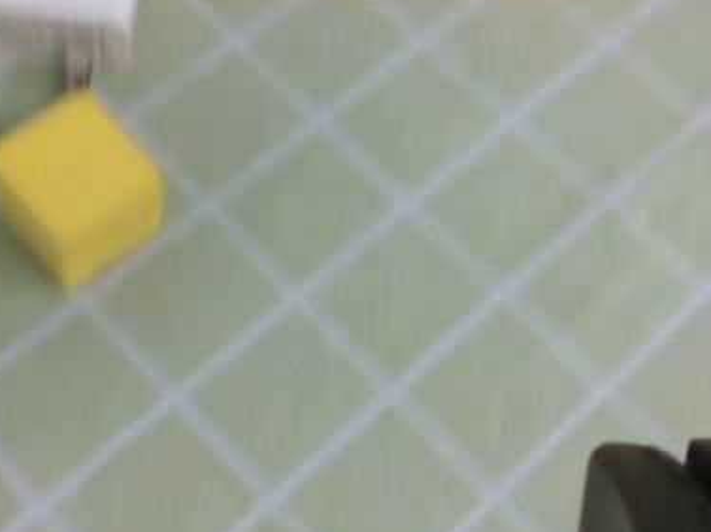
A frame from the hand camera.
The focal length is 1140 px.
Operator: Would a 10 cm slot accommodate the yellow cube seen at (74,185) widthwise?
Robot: Yes.
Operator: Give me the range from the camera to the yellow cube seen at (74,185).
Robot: 12.9 in.
